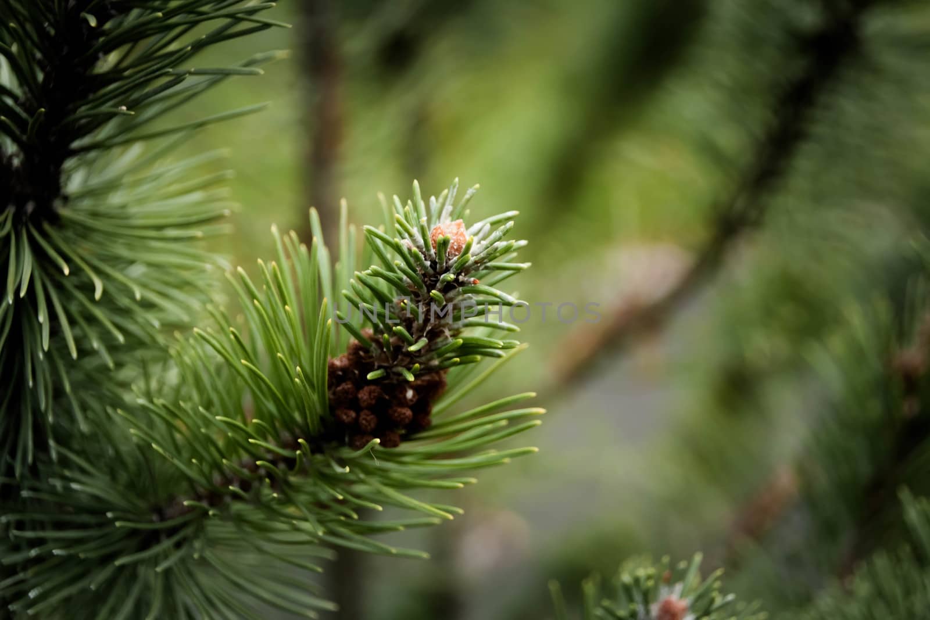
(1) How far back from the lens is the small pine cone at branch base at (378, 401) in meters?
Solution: 0.202 meters
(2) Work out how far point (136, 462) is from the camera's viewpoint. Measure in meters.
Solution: 0.223 meters
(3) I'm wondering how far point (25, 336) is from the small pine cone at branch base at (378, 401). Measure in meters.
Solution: 0.076 meters
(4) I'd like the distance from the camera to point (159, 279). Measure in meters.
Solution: 0.243 meters
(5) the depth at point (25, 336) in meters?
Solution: 0.209 meters
